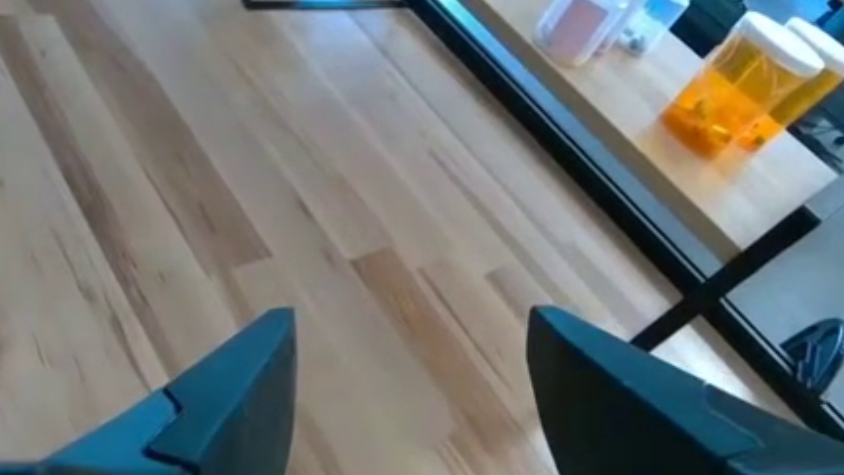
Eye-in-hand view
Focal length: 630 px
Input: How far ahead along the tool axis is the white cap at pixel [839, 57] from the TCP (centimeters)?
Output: 25.2
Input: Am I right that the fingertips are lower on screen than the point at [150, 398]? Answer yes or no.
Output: no
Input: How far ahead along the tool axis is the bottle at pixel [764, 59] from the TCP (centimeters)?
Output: 23.5
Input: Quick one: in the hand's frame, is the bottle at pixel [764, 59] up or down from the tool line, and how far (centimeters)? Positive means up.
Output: +2.2
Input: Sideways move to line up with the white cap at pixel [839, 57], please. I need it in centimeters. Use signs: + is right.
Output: +24.7
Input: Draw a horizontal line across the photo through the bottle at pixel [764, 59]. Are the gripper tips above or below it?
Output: below
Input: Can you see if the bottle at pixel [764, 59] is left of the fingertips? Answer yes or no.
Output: no
